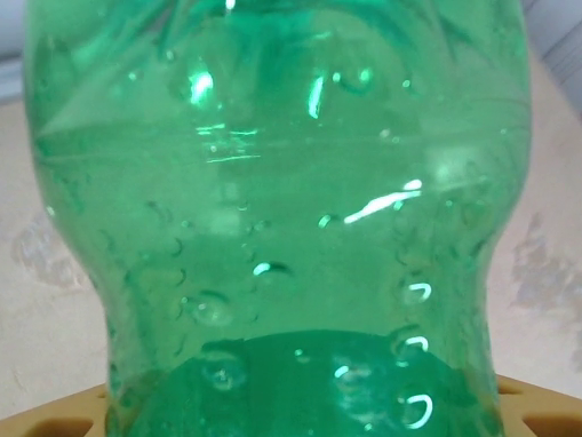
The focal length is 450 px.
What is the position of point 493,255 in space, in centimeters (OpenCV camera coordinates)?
(21.6, 4.0, 46.8)

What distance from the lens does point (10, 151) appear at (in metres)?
0.41

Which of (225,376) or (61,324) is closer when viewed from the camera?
(225,376)

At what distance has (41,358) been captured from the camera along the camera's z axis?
0.35 m

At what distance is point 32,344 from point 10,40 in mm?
327

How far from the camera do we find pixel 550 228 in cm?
49.8

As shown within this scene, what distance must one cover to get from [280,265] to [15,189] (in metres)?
0.42

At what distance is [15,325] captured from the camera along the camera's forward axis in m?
0.35

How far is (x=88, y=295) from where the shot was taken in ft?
1.23

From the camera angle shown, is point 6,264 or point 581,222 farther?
point 581,222

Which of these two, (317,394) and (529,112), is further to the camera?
(529,112)

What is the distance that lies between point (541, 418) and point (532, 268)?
463 millimetres

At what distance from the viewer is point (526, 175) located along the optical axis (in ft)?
1.69

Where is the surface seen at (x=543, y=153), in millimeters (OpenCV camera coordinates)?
(310, -79, 536)

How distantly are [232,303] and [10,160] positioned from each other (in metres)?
0.44

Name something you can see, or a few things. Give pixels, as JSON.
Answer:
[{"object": "green bottle", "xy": [286, 239]}]

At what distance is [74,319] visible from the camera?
36.5 centimetres

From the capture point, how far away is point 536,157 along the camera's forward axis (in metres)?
0.53
